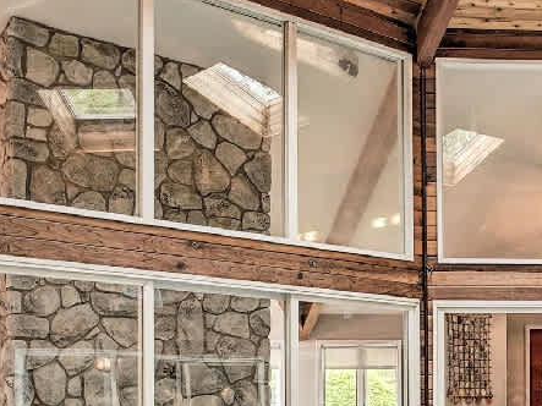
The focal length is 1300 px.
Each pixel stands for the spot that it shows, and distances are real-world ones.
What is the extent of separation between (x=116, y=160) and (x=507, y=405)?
3.51m

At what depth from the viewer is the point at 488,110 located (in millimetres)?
10070

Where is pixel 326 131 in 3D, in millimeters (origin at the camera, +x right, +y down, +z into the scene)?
(421, -517, 9551)

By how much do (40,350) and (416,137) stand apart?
3476 millimetres

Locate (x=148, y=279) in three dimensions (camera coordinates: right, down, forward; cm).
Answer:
(-73, 48, 826)

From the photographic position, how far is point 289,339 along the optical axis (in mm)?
9025

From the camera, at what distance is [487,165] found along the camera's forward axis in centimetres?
1000

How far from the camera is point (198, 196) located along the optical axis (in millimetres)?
8729

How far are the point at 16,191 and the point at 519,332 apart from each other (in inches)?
155

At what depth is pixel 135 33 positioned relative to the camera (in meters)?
8.56

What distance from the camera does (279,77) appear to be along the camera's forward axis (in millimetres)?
9366

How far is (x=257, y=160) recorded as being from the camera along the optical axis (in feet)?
30.0

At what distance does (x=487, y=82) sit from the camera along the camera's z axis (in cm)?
1008

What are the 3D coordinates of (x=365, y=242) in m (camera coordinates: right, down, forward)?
(0.71, 0.29, 9.59)

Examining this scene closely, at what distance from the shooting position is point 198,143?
8833 millimetres

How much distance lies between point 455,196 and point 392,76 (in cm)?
104

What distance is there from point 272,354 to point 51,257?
5.91 feet
